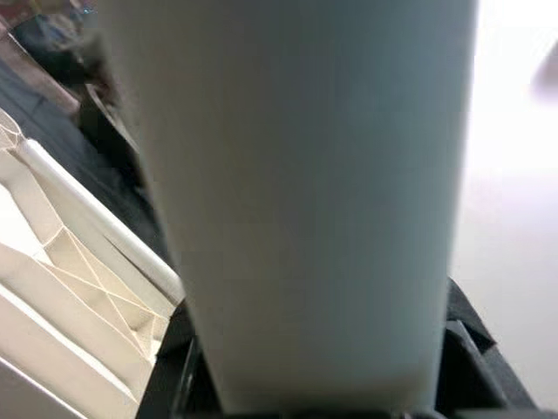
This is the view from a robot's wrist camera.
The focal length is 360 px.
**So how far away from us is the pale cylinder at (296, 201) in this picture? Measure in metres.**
0.047 m.

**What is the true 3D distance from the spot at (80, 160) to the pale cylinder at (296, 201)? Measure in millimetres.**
884 mm.

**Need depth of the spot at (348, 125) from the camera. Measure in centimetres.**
4.2 cm.

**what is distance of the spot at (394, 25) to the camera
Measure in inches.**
1.5 in.

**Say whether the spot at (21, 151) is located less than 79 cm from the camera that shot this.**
Yes.

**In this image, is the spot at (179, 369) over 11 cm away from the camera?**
No.

